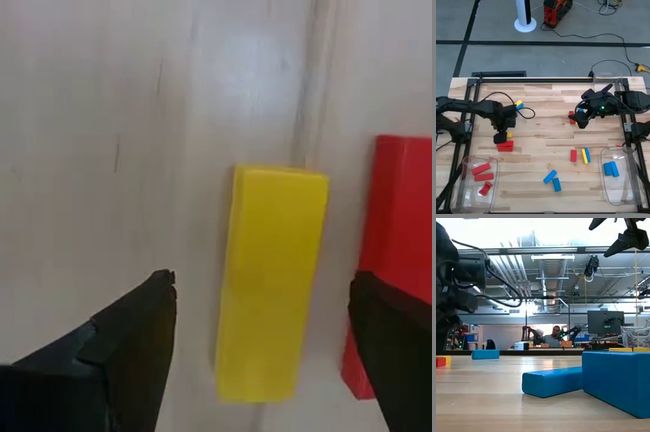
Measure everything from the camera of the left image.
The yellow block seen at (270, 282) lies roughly 6 mm from the fingertips.
